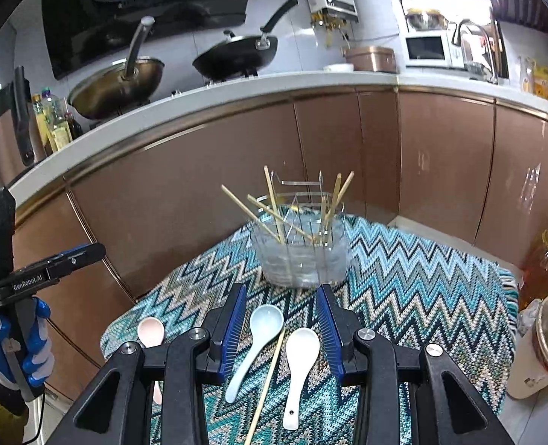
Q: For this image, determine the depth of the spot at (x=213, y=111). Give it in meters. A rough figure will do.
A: ~0.45 meters.
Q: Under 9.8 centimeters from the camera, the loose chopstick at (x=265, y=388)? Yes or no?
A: No.
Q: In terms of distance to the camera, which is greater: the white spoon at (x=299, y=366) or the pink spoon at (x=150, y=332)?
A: The pink spoon.
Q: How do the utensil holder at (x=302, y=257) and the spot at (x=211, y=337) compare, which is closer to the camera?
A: The spot at (x=211, y=337).
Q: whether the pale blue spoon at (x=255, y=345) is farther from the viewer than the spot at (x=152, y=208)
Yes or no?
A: No.
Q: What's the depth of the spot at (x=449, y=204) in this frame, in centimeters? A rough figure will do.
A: ~83 centimeters.
